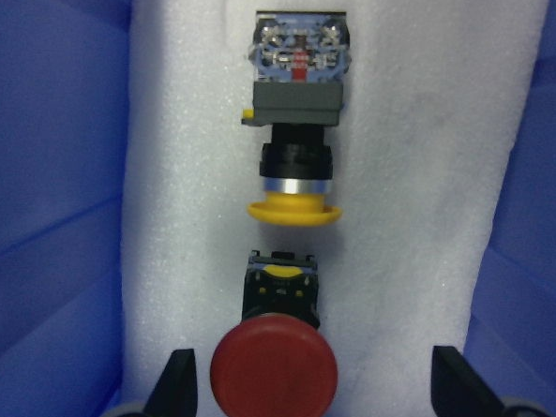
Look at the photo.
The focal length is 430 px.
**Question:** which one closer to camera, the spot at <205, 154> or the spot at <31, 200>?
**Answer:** The spot at <31, 200>

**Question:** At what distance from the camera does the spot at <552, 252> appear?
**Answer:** 156 mm

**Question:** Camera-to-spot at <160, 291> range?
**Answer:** 204 mm

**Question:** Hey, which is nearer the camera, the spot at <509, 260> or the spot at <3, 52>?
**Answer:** The spot at <3, 52>

